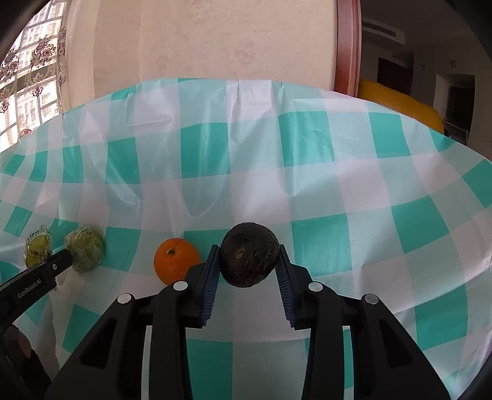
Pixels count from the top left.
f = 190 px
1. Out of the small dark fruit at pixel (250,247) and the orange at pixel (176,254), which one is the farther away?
the orange
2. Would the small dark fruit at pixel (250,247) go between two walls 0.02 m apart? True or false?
false
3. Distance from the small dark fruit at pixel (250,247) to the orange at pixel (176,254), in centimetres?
approximately 7.4 cm
